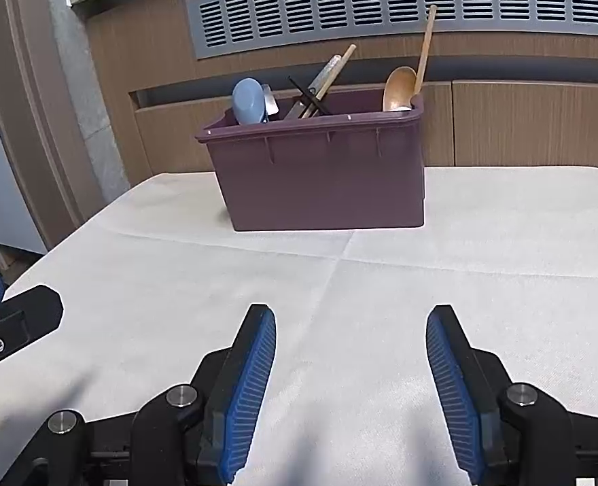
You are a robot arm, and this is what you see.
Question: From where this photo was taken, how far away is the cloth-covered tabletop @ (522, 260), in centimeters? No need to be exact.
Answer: 28

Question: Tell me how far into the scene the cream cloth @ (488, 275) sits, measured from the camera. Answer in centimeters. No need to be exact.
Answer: 27

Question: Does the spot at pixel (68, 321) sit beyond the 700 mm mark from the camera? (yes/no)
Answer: no

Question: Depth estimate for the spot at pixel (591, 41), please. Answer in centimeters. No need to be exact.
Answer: 30

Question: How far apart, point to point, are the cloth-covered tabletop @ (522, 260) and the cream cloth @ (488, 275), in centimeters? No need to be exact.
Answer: 3

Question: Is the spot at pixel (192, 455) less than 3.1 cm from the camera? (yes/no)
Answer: no

